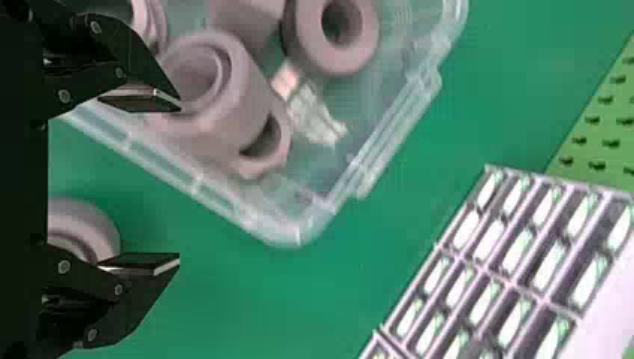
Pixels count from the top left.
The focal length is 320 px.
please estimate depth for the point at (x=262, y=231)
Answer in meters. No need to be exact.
0.24
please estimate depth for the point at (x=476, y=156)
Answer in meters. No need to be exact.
0.54
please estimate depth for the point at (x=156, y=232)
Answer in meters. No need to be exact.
0.35
